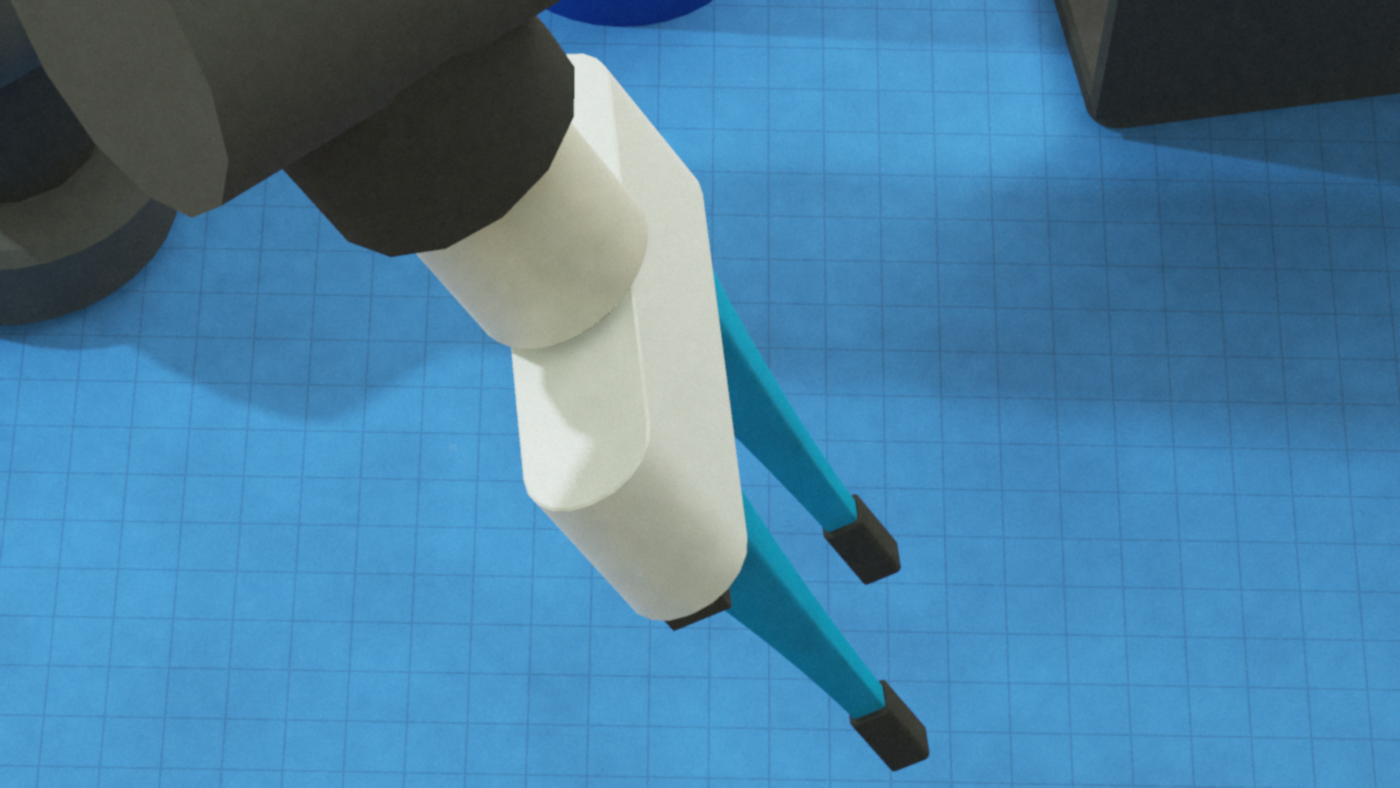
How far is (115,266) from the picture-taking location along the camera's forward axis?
1.589 metres

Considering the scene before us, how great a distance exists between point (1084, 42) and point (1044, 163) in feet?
0.145

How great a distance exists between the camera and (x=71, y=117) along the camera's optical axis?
156.7 centimetres

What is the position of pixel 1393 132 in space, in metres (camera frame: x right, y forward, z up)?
(0.220, 1.653, 0.083)

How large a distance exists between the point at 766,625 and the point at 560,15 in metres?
0.503

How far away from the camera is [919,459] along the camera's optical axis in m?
1.570

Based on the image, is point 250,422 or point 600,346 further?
point 250,422

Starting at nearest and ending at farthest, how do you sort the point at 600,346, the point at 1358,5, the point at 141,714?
the point at 600,346 < the point at 141,714 < the point at 1358,5

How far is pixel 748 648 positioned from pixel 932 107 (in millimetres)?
218

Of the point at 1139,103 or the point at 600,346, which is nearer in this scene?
the point at 600,346

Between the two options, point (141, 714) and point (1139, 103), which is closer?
point (141, 714)

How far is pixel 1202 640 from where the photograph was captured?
1.532 m

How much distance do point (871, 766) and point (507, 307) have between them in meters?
0.393

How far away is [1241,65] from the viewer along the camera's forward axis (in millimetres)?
1630

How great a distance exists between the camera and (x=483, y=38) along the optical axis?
108.5 centimetres

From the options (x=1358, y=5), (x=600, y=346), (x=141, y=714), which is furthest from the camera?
(x=1358, y=5)

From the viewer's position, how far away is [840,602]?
1.537 meters

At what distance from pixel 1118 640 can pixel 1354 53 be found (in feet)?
0.733

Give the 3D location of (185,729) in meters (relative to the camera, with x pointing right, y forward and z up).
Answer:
(-0.149, 1.505, -0.097)

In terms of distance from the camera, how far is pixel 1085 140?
1.648 meters

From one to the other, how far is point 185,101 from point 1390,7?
25.81 inches

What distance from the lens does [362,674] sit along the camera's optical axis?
151.8cm

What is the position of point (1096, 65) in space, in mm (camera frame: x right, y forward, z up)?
(124, 1630, 103)
